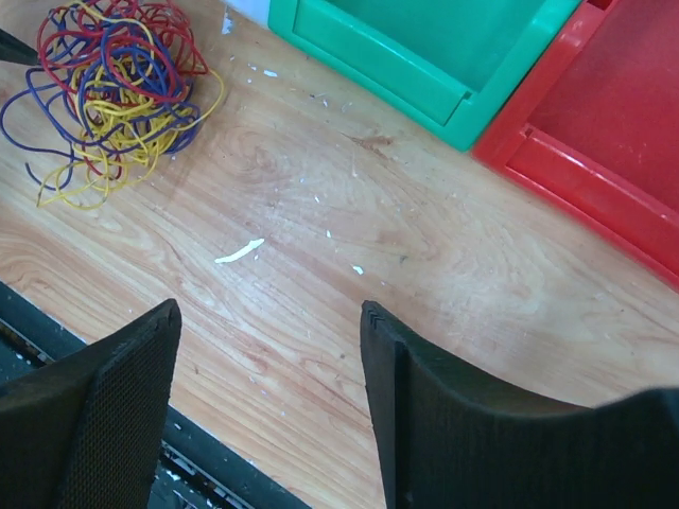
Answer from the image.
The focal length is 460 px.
Question: is the red plastic bin at <613, 133> right of the gripper?
Answer: Yes.

Question: Keeping the gripper still, would the green plastic bin at <460, 63> need to go left to be in line with it?
Answer: Yes.

